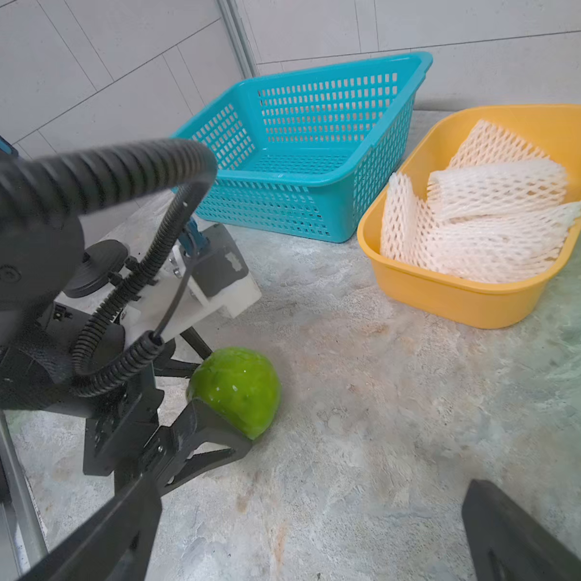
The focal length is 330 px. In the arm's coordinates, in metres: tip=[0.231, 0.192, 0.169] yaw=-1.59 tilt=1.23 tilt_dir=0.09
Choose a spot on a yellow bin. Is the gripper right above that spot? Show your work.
Yellow bin: pixel (573, 131)
Spot straight below the gripper: (382, 570)
Offset right in the image ≈ 0.242 m
Offset up in the image ≈ 0.318 m
Image right, in the arm's axes = (cos(yaw), sin(yaw)) = (cos(-1.59), sin(-1.59)) = (-0.019, -1.000)
Image up, in the arm's axes = (-sin(yaw), cos(yaw)) = (1.000, -0.019)
Move = offset right × image right + offset up × image up = 0.242 × (-0.019, -1.000) + 0.318 × (1.000, -0.019) = (0.313, -0.248) m
Goal = tip + move = (0.231, 0.192) + (0.313, -0.248) = (0.544, -0.056) m
Length of the move = √(0.313² + (-0.248)²) = 0.399 m
Lined up (within 0.02 m)? 0.399 ≥ 0.02, so no
